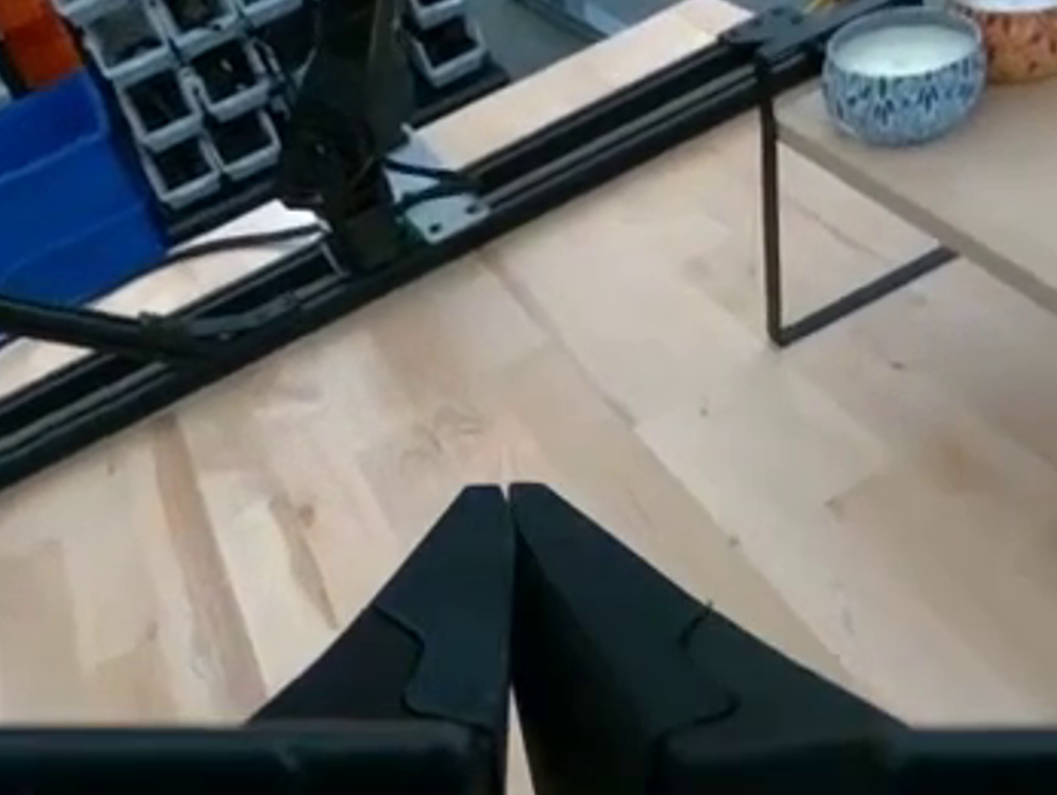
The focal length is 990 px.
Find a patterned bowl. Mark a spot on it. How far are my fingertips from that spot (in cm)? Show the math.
Where the fingertips would meet: at (499, 524), depth ≈ 10.9 cm
Patterned bowl: at (905, 56), depth ≈ 40.3 cm
Forward = object depth − fingertip depth = 40.3 − 10.9 = 29.4 cm
Right of the fingertips ≈ 19.6 cm
Down from the fingertips ≈ -14.2 cm
Straight-line distance = √(forward² + right² + down²) = √(29.4² + 19.6² + (-14.2)²) = 38.1 cm
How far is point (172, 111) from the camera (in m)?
2.276
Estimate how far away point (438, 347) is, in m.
0.642
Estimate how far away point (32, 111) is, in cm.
238.3
